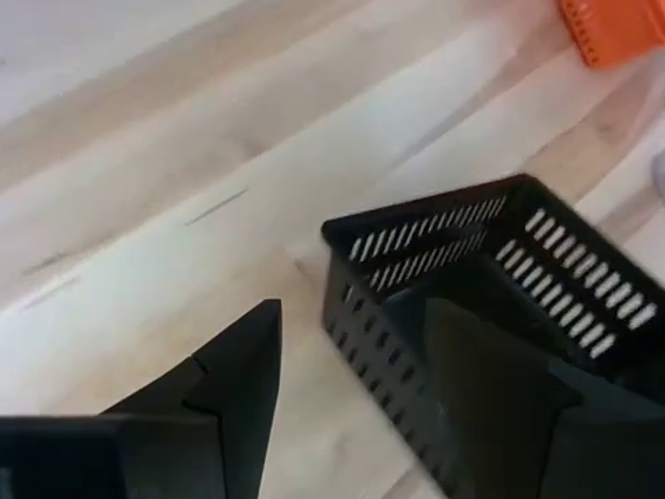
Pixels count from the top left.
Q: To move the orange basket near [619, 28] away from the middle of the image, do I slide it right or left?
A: right
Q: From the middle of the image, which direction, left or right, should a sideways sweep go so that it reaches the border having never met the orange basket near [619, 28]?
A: left
